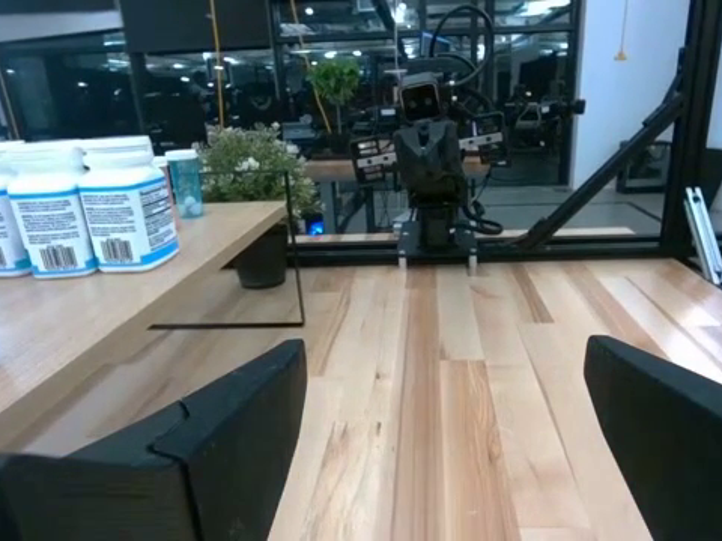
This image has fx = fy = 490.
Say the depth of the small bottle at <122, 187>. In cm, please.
About 29.2 cm from the camera.
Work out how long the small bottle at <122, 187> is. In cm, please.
It's 8.3 cm long.
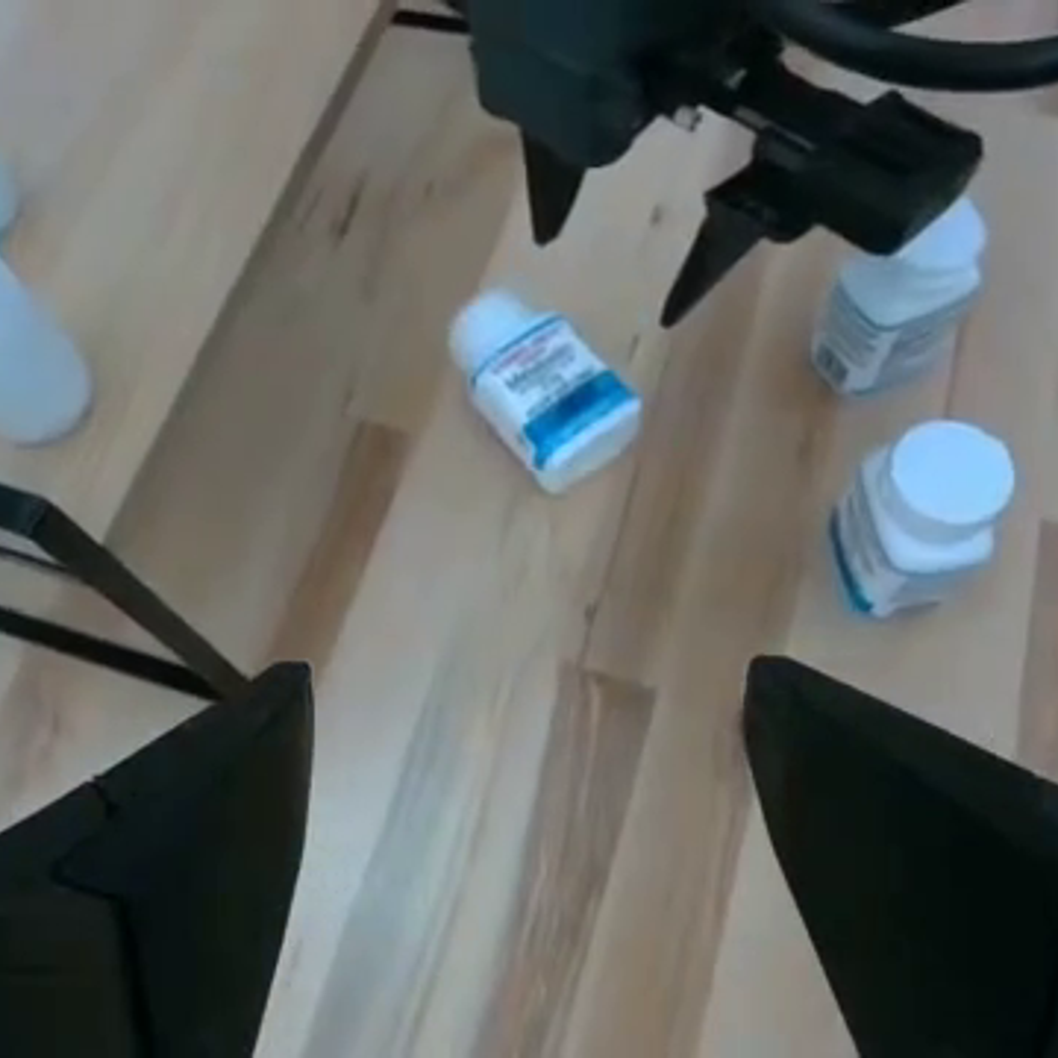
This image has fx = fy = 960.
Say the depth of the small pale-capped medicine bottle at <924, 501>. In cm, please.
About 31.1 cm from the camera.
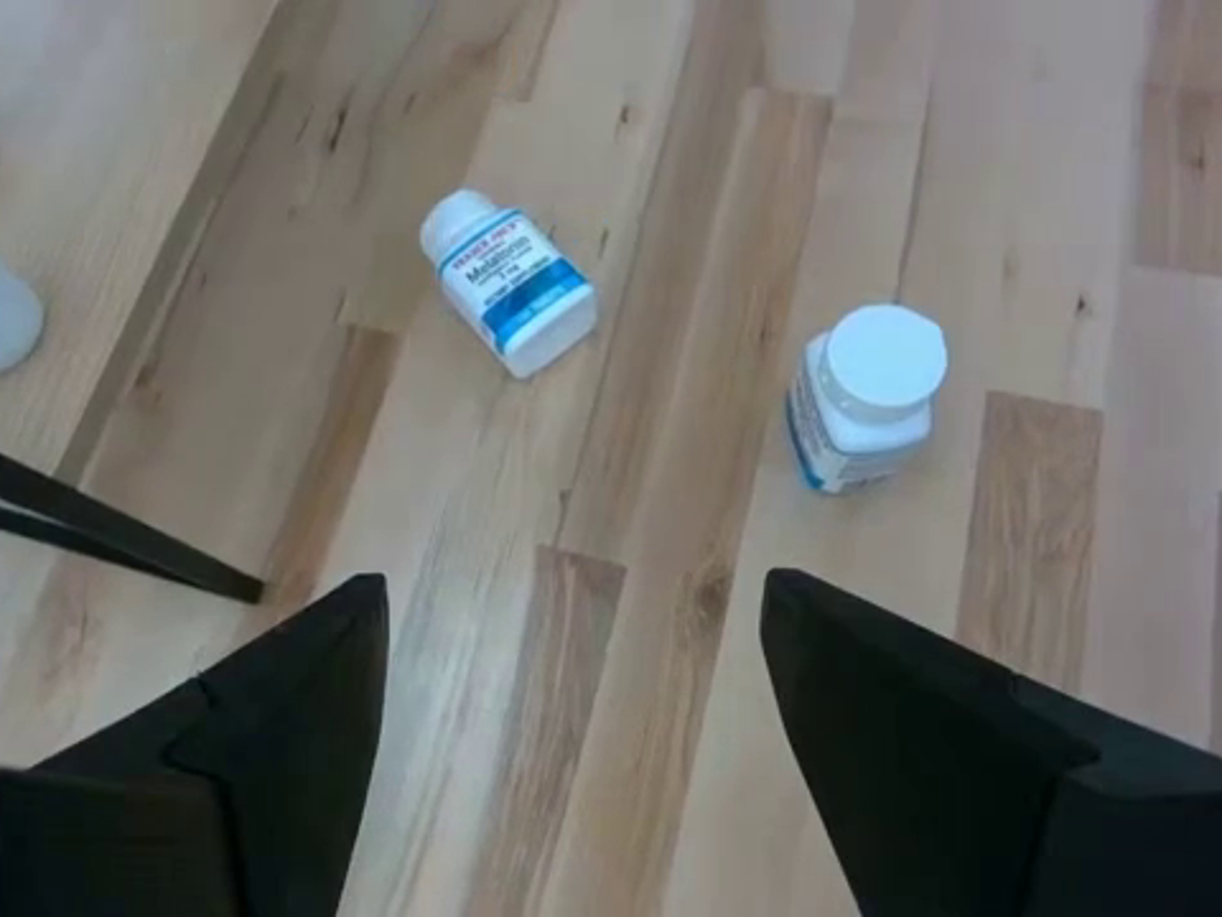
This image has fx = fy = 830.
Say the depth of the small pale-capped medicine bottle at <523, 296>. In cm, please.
About 36.0 cm from the camera.
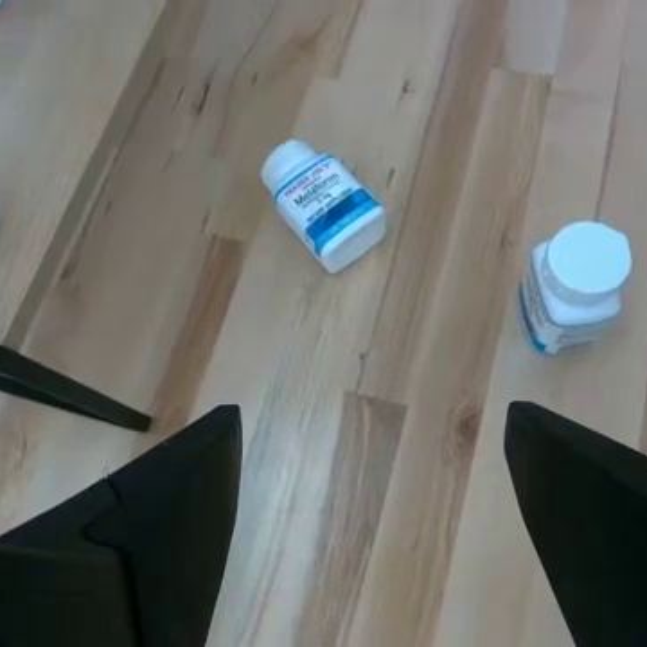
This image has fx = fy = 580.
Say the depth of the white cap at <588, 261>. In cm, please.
About 28.2 cm from the camera.
